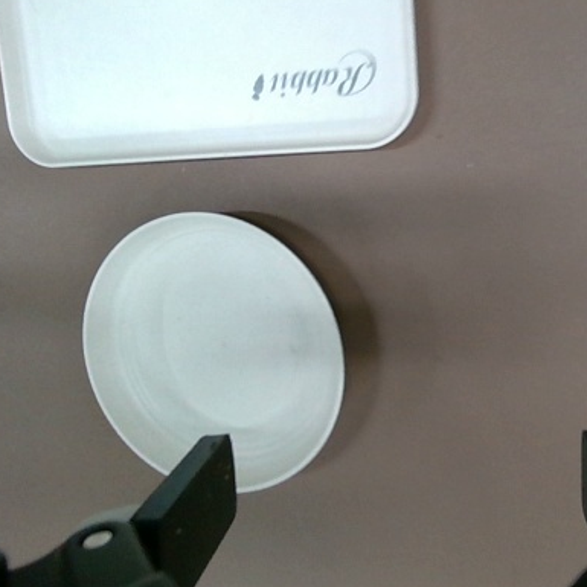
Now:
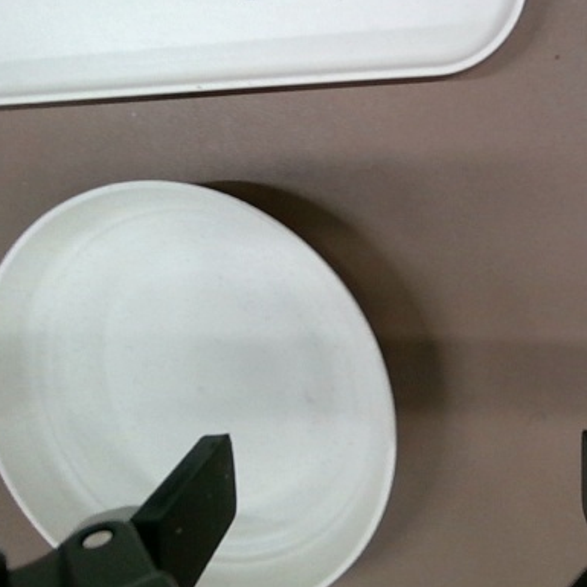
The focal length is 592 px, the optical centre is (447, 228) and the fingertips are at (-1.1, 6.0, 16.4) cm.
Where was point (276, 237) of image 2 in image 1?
[273, 246]
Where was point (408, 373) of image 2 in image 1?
[355, 333]
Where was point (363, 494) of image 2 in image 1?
[324, 411]
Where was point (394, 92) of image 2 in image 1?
[344, 157]
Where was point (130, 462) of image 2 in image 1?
[178, 395]
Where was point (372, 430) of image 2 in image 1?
[331, 370]
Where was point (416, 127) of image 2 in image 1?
[358, 178]
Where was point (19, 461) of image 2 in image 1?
[107, 391]
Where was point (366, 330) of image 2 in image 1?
[328, 306]
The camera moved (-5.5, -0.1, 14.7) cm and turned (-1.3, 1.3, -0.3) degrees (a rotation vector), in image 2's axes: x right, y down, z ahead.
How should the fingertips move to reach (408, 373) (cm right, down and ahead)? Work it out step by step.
Same point in image 1: (355, 333)
Lens distortion: small
With the camera's turn undone = (355, 333) rotated by (1.3, -1.3, 0.3) degrees = (341, 319)
Parallax in x = 341 − 408 = -67 px
Pixels from centre = 341 − 447 = -106 px
Depth = (focal length × move right − pixels from centre × move ahead) / parallax = (592 × (-5.5) − (-106) × 14.7) / (-67) = (-3256 − (-1558.2)) / (-67) = -1697.8 / (-67) = 25.3 cm
Right of the camera = (x − centre x) × depth / focal length = (408 − 447) × 25.3 / 592 = -1.7 cm
Down from the camera = (y − centre y) × depth / focal length = (373 − 228) × 25.3 / 592 = 6.2 cm
From the fingertips = (right, down, depth) − fingertips = (-1.7, 6.2, 25.3) − (-1.1, 6.0, 16.4) = (-0.6, 0.2, 8.9) cm
Is that point where the fingertips would close? no
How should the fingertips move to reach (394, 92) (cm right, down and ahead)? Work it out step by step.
Same point in image 1: (344, 157)
Lens distortion: small
With the camera's turn undone = (344, 157) rotated by (1.3, -1.3, 0.3) degrees = (330, 142)
Parallax in x = 330 − 394 = -64 px
Pixels from centre = 330 − 447 = -117 px
Depth = (focal length × move right − pixels from centre × move ahead) / parallax = (592 × (-5.5) − (-117) × 14.7) / (-64) = (-3256 − (-1719.9)) / (-64) = -1536.1 / (-64) = 24.0 cm
Right of the camera = (x − centre x) × depth / focal length = (394 − 447) × 24.0 / 592 = -2.1 cm
Down from the camera = (y − centre y) × depth / focal length = (92 − 228) × 24.0 / 592 = -5.5 cm
From the fingertips = (right, down, depth) − fingertips = (-2.1, -5.5, 24.0) − (-1.1, 6.0, 16.4) = (-1.0, -11.5, 7.6) cm
Is that point where the fingertips would close? no
